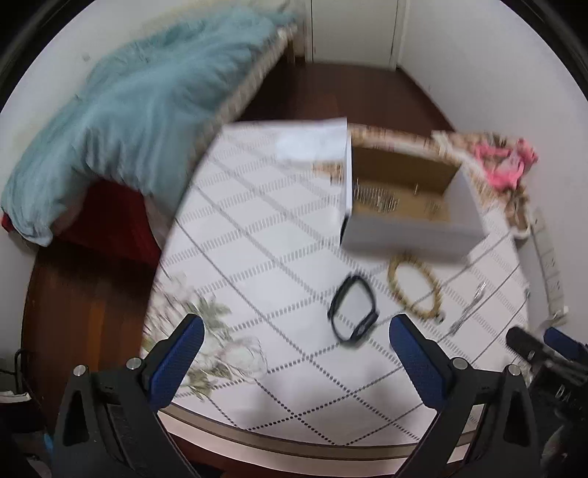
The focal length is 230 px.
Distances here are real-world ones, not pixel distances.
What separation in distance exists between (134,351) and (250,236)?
792 millimetres

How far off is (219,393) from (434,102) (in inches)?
74.46

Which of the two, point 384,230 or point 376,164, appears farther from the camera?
point 376,164

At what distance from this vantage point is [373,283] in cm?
24.9

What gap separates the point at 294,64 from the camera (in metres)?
1.625

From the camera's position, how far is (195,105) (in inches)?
12.88

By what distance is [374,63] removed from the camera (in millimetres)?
1587

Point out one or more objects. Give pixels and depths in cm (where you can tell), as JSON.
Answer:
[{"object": "teal blanket", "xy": [140, 121], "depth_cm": 24.3}, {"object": "black watch band", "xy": [353, 313]}, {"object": "silver chain", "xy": [469, 309]}, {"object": "white-clothed table", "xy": [257, 228], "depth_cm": 28.8}, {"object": "open white box", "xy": [412, 206], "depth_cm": 29.3}, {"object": "gold bead necklace", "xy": [415, 287]}]

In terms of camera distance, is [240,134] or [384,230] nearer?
[384,230]

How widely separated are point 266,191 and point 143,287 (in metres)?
0.773

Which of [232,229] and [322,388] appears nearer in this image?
[322,388]

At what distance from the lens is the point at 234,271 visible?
0.263 m

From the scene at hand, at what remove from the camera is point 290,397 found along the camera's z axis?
19.8cm

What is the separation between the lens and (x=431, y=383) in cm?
6.2

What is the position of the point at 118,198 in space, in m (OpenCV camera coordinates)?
(-0.337, -0.098, 0.324)

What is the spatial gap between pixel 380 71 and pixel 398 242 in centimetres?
228.4

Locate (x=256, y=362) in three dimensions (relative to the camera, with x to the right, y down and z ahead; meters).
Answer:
(-0.042, 0.119, 0.216)

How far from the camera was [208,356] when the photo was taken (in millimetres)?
218
